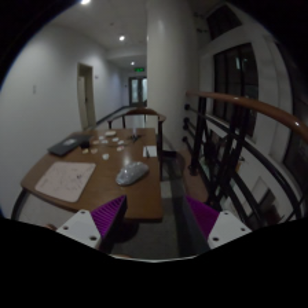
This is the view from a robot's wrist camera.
Input: Of the pale rectangular mat at (63, 179) and point (220, 120), which has the smaller depth?
Output: pale rectangular mat at (63, 179)
Input: Please compare point (75, 124) and the small grey mouse at (131, 174) and say which is nearer to the camera.
Output: small grey mouse at (131, 174)
Input: In this picture, how far from the camera is the brown wooden counter at (103, 190)? Report lengths in cm.
Output: 34
Input: What's the depth of point (223, 110) in this frame? Report lengths in cm.
Output: 479
Input: Can you tell how far point (150, 246) is from the camera? Report lengths in cm.
Output: 82
